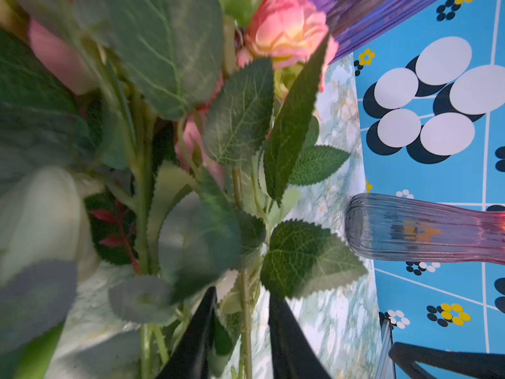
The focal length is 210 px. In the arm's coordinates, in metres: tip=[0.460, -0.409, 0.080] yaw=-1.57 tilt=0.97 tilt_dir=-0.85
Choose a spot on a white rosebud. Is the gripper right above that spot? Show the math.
White rosebud: at (36, 225)
Where the gripper would land: (173, 271)
Error right in the image ≈ -0.067 m
Error up in the image ≈ 0.033 m
Image right, in the arm's axes = (cos(yaw), sin(yaw)) = (cos(-1.57), sin(-1.57)) = (0.001, -1.000)
Image up, in the arm's axes = (-sin(yaw), cos(yaw)) = (1.000, 0.001)
Move = error right × image right + error up × image up = -0.067 × (0.001, -1.000) + 0.033 × (1.000, 0.001) = (0.033, 0.067) m
New position = tip + move = (0.460, -0.409) + (0.033, 0.067) = (0.493, -0.342) m
Distance to move = √(0.033² + 0.067²) = 0.075 m
Lined up (within 0.02 m)? 0.075 ≥ 0.02, so no
